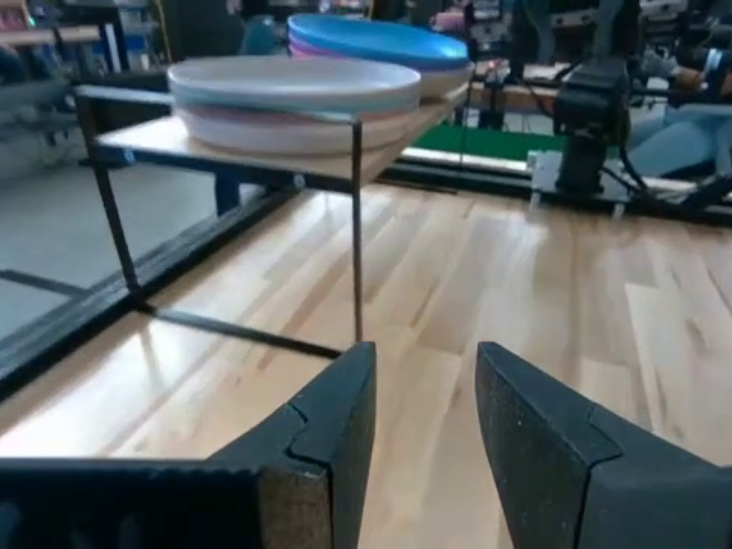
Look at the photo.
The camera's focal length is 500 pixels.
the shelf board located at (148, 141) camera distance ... 0.352m.
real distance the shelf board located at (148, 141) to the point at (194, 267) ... 0.169m.
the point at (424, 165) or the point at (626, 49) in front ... The point at (626, 49).
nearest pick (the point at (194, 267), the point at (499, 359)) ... The point at (499, 359).
